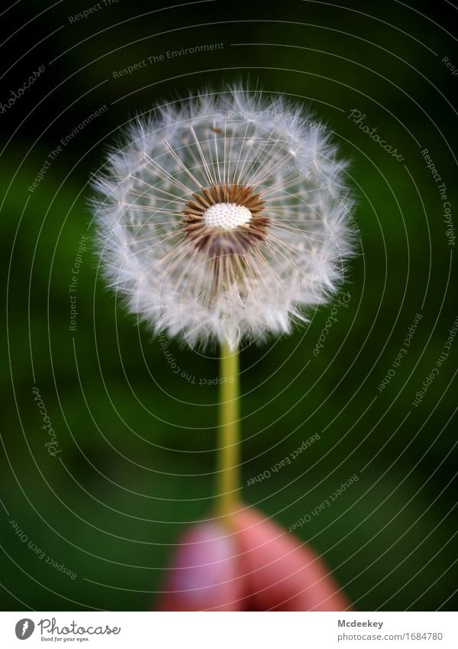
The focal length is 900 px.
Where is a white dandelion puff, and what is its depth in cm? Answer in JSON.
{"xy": [224, 218], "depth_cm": 14.9}
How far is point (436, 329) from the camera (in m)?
0.199
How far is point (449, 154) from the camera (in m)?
0.193
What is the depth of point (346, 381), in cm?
20.2
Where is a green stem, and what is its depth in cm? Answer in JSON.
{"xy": [228, 433], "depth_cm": 17.0}
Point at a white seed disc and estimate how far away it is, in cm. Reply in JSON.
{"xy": [226, 215], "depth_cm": 15.0}
